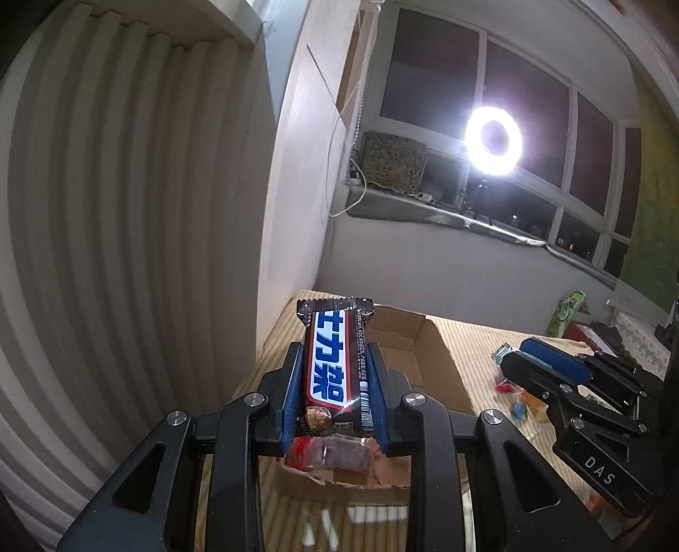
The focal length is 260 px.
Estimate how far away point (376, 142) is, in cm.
133.8
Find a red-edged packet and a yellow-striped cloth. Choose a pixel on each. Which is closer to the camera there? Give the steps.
Red-edged packet: pixel (335, 393), depth ≈ 9.5 cm
Yellow-striped cloth: pixel (472, 359), depth ≈ 38.0 cm
Depths: 9.5 < 38.0
Answer: red-edged packet
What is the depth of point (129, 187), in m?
0.184
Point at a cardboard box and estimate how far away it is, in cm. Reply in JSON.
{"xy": [413, 347], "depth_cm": 37.1}
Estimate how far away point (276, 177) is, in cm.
22.8
